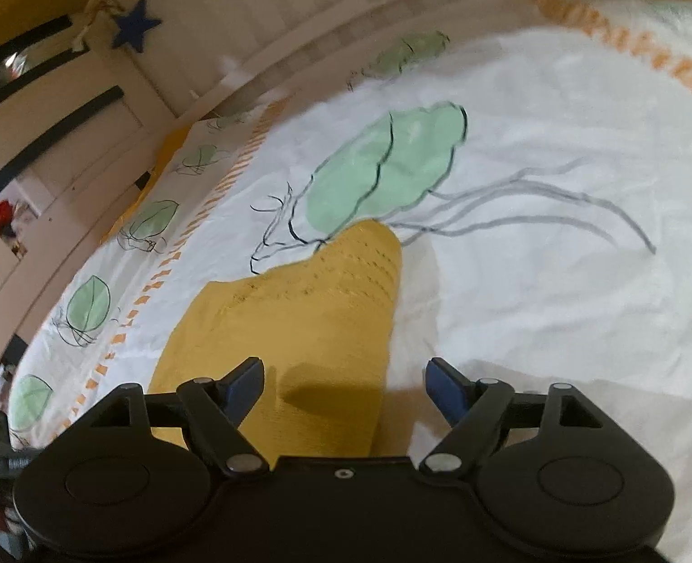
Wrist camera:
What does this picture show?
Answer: A black gripper is in front of a yellow piece of fabric on a white sheet printed with green leaves and orange stripes.
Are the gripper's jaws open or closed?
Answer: open
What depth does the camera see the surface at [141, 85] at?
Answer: 1032 millimeters
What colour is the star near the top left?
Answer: dark blue
